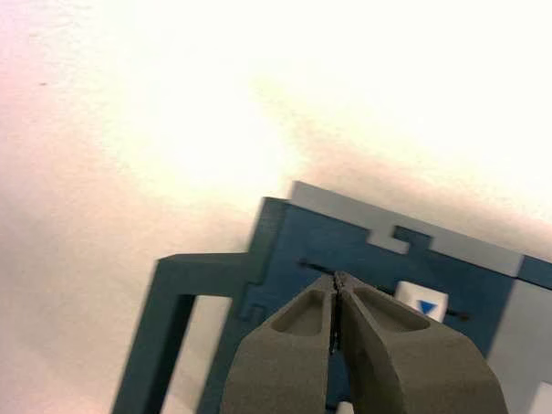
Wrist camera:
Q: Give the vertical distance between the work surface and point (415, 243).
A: ~8.5 cm
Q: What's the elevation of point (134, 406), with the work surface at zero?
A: ~8.6 cm
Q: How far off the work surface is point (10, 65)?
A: ~0.0 cm
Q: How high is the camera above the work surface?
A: ~24.7 cm
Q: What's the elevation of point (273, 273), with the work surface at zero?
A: ~8.6 cm
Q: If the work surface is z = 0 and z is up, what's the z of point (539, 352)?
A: ~8.5 cm
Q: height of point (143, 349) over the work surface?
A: ~8.6 cm
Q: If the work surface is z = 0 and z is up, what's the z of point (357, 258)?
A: ~8.6 cm
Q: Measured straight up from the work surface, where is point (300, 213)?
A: ~8.6 cm
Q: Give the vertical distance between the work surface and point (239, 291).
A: ~8.6 cm
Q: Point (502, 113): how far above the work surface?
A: ~0.0 cm
